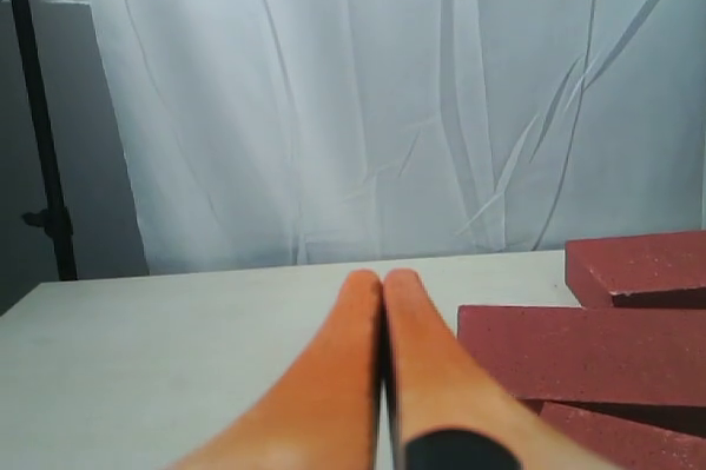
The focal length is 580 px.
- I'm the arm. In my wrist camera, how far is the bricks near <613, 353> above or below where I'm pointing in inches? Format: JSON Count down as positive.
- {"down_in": 8.3}
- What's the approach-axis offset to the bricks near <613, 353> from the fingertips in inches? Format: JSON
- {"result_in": 9.8}
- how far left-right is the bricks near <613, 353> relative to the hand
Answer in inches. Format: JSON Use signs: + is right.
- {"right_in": 6.8}
